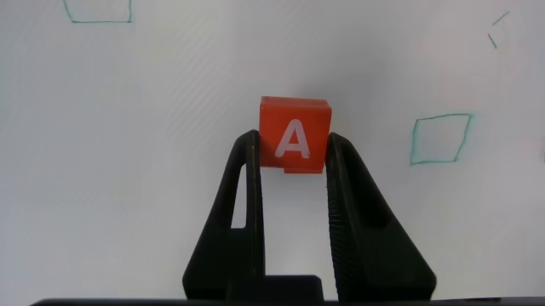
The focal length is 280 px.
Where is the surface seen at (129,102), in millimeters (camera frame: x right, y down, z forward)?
(-104, -37, 205)

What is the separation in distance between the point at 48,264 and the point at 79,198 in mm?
91

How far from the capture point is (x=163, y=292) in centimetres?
28.0

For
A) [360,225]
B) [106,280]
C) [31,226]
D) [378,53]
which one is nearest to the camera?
[360,225]

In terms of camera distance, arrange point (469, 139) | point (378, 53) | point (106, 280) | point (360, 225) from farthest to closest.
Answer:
point (106, 280), point (469, 139), point (378, 53), point (360, 225)

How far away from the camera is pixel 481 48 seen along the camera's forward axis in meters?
0.19

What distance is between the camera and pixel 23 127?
0.21 meters

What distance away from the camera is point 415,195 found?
0.780 ft

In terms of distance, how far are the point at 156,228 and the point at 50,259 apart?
0.378ft

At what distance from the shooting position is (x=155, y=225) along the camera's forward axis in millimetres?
249

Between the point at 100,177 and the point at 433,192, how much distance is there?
28.4 centimetres

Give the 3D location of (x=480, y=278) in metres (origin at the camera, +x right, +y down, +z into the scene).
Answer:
(0.217, 0.129, 0.277)

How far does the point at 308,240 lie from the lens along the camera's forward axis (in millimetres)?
255

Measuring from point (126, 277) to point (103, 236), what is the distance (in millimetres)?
52

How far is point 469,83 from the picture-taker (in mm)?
200

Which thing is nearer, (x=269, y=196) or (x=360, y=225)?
(x=360, y=225)

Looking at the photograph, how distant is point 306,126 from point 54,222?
258 millimetres

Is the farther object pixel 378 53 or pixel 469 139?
pixel 469 139

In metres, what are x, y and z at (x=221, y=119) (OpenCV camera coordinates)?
(-0.035, -0.025, 0.210)

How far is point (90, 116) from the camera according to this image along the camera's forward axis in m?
0.21

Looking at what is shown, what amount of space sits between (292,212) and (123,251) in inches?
6.51

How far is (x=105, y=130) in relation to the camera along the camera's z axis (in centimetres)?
21.3

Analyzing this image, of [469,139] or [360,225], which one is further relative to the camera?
[469,139]
